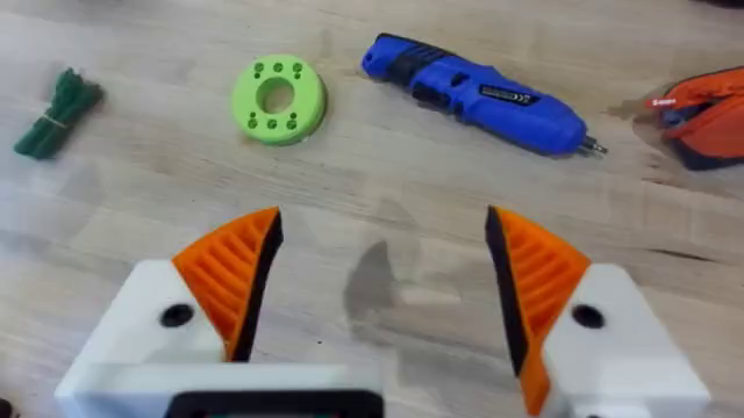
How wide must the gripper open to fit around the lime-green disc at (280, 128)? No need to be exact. about 0.09 m
